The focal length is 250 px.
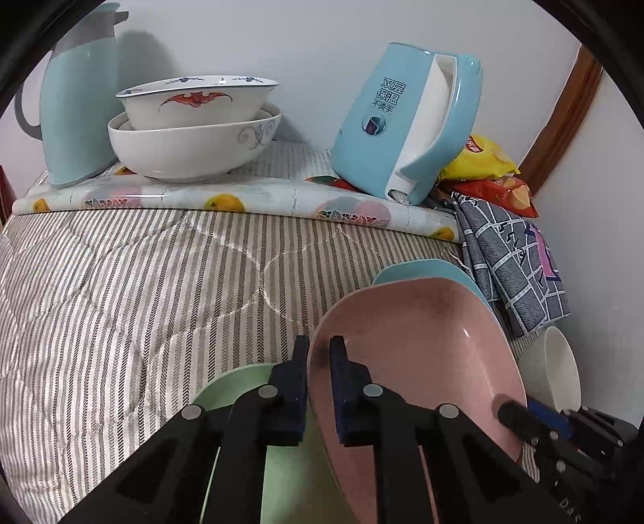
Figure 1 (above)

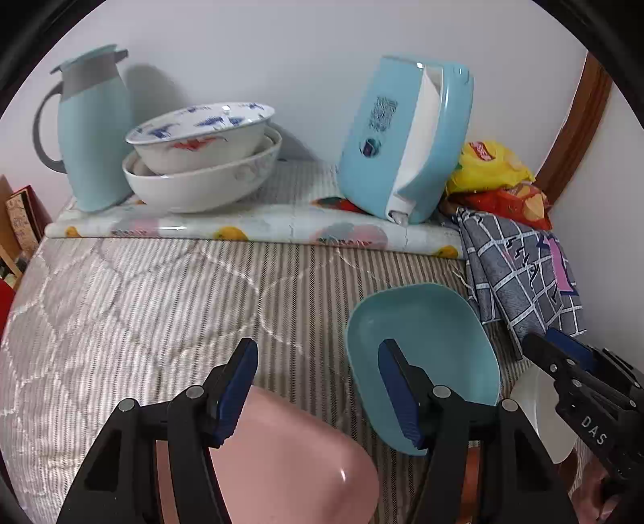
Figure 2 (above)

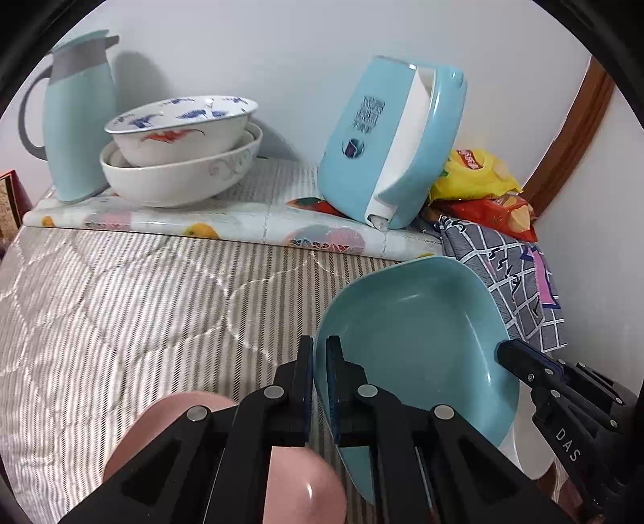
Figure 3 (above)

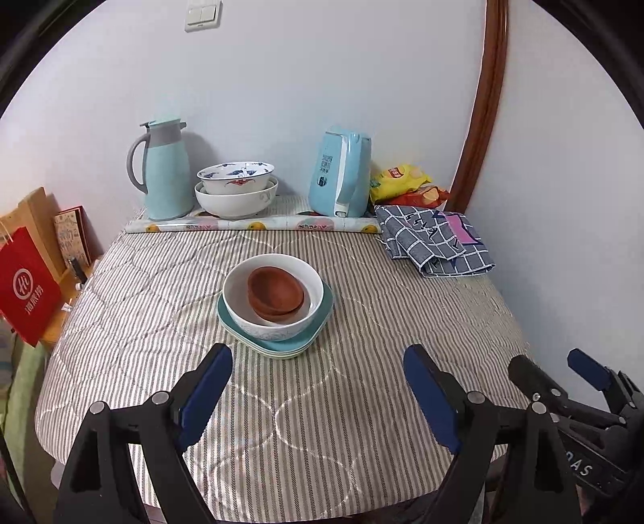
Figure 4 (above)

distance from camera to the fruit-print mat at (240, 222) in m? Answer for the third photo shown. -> 0.223
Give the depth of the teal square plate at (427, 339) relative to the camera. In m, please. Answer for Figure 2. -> 0.211
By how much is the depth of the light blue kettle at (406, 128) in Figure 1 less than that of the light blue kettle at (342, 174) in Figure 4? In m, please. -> 0.274
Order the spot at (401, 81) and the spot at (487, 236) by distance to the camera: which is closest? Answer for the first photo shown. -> spot at (401, 81)
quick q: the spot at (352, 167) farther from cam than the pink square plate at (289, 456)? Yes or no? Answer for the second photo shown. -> yes
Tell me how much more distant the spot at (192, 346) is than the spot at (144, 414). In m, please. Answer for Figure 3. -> 0.064
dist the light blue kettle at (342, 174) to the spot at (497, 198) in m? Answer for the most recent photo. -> 0.480
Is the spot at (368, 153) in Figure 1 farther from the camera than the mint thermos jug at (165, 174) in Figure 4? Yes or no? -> no
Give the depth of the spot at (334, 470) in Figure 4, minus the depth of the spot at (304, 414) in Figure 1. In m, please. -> 0.138
